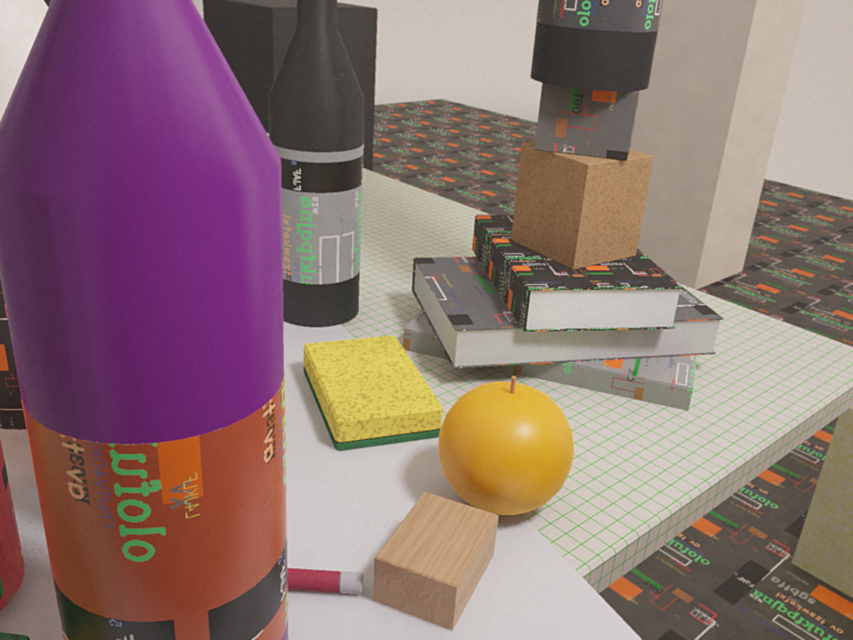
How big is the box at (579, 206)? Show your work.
Physical size ≈ 10.0 cm
Endpoints: (516, 199), (642, 214)
Size in pixels = √((642 − 516)² + (214 − 199)²) = 127 px
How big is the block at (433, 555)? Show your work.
Physical size ≈ 6.3 cm
Endpoints: (412, 614), (454, 502)
Size in pixels = √((454 − 412)² + (614 − 502)²) = 120 px
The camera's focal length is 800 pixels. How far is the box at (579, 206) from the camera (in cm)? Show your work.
Depth = focal length × physical size / size in pixels = 800 × 10.0 / 127 = 63.0 cm
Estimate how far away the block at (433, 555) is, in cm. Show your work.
Depth = focal length × physical size / size in pixels = 800 × 6.3 / 120 = 42.0 cm
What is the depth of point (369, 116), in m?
2.573
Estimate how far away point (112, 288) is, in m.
0.224
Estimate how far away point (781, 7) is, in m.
2.738
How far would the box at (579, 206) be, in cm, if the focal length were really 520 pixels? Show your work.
Depth = focal length × physical size / size in pixels = 520 × 10.0 / 127 = 40.9 cm
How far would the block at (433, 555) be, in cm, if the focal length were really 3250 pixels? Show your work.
Depth = focal length × physical size / size in pixels = 3250 × 6.3 / 120 = 170.6 cm
